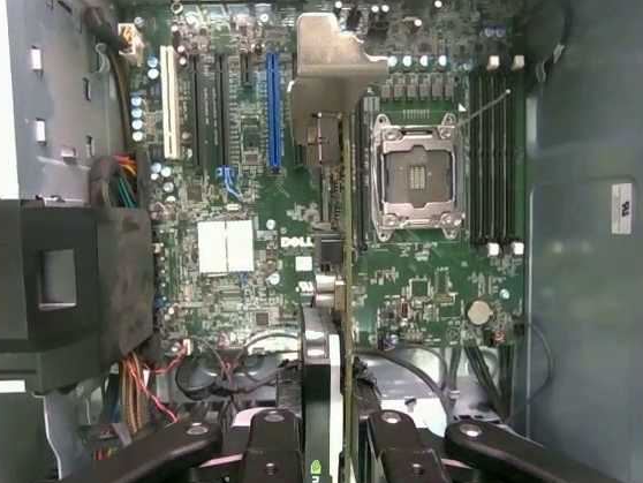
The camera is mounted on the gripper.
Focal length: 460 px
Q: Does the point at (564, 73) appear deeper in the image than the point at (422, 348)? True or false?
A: false
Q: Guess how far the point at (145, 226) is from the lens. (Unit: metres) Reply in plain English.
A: Approximately 0.329 meters.
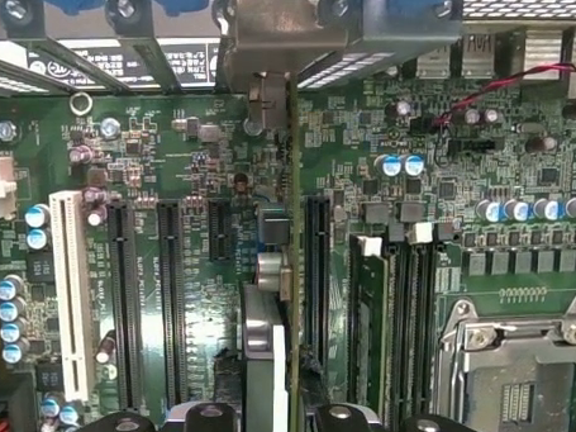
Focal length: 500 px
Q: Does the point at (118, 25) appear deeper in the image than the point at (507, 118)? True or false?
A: false
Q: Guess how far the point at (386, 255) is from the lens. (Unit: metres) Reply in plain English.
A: Approximately 0.207 meters.
